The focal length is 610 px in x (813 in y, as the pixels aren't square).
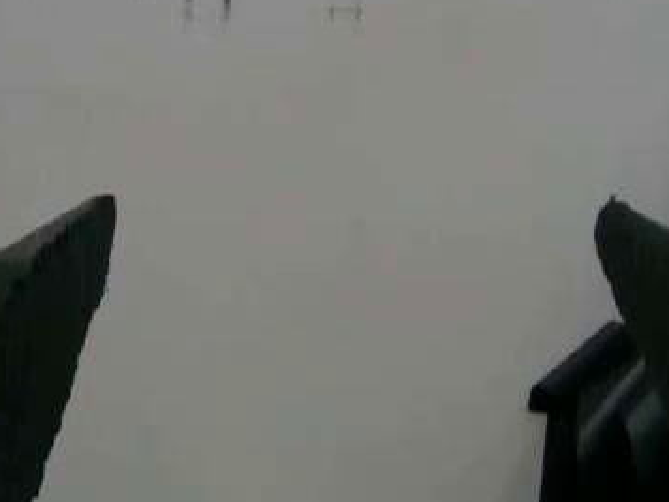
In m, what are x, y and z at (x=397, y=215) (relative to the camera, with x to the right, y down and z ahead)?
(0.049, -0.022, 0.479)

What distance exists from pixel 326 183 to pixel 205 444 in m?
0.185

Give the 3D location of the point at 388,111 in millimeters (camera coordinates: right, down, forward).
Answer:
(41, -82, 473)

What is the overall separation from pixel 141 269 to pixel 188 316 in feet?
0.152

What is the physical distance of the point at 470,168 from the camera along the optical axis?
1.571 feet

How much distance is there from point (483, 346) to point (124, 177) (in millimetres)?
301

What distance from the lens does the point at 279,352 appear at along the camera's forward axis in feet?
1.589

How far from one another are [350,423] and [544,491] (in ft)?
0.516

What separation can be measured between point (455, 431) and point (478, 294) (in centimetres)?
8.4

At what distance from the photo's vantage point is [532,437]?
19.56 inches

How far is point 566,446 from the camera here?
0.483 metres

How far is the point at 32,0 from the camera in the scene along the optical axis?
45.3cm

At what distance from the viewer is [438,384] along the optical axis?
491 mm

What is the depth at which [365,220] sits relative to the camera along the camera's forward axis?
0.479 metres

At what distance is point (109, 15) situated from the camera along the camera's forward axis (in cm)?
45.7

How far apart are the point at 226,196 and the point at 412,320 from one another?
0.539 feet

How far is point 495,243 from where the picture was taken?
1.588 feet

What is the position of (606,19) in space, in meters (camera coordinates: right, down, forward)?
(0.210, -0.135, 0.474)
